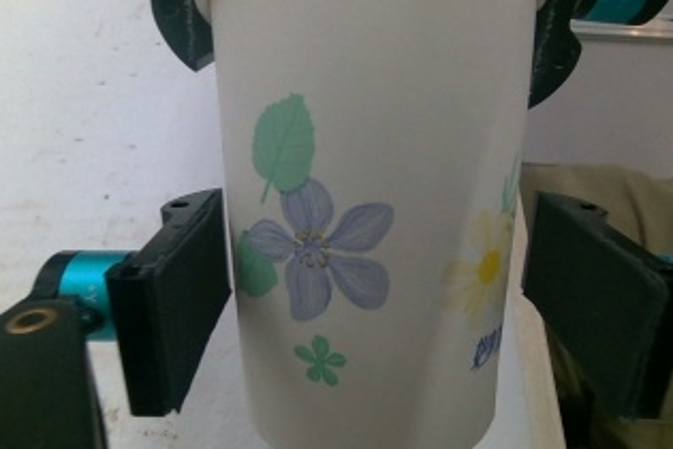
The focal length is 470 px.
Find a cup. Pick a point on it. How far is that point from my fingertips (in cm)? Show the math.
Where the fingertips would meet: pixel (375, 246), depth ~ 11.4 cm
Cup: pixel (374, 50), depth ~ 7.1 cm
Ahead = object depth - fingertip depth = 7.1 - 11.4 = -4.3 cm
Right of the fingertips ~ -0.4 cm
Down from the fingertips ~ -3.3 cm
Distance = sqrt(ahead**2 + right**2 + down**2) = sqrt((-4.3)**2 + (-0.4)**2 + (-3.3)**2) = 5.4 cm
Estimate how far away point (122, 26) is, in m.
0.30
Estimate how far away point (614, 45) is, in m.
1.04
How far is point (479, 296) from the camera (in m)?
0.08
